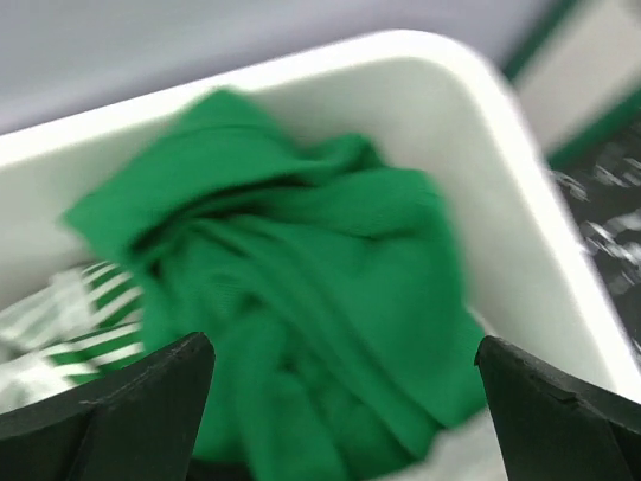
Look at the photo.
lateral offset of the white basket at (x=364, y=53) from the gripper fingers in inches? Answer in a sentence. Answer: The lateral move that lines the hand up with the white basket at (x=364, y=53) is 0.2 inches to the right.
Distance from the jaw tips to the white basket at (x=364, y=53) along the approach axis in inches? Answer in a sentence. Answer: Along where the gripper points, the separation between its tips and the white basket at (x=364, y=53) is 4.5 inches.
